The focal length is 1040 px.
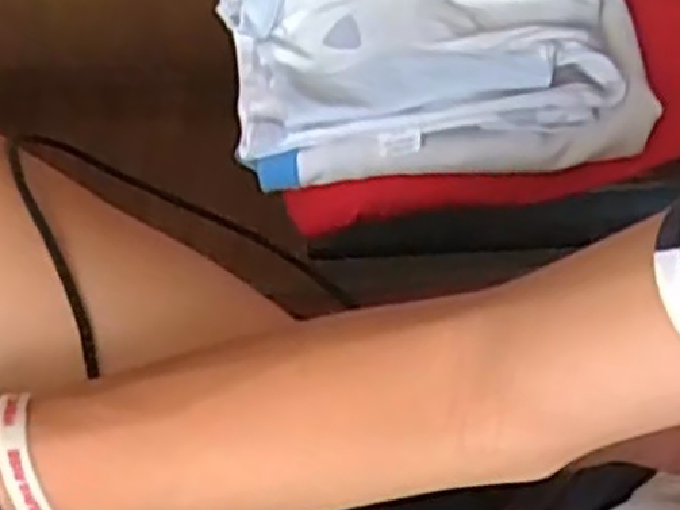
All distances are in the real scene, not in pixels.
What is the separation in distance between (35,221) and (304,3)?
217 millimetres

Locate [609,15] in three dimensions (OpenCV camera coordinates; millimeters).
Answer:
(167, -147, 643)

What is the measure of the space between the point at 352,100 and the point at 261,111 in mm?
54

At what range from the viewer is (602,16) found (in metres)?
0.64

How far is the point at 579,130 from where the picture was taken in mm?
601

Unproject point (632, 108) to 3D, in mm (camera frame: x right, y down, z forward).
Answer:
(170, -84, 599)

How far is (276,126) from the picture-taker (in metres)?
0.60

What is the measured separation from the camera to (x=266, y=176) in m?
0.61

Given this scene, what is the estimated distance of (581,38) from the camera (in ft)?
1.98

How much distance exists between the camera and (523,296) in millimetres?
355

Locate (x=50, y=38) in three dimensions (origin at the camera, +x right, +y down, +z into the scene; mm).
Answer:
(-428, -322, 1625)

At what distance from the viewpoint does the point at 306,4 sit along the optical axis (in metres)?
0.64

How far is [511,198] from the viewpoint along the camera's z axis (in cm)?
62.8

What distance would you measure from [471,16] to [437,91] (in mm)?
64

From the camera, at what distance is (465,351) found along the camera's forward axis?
0.37 metres
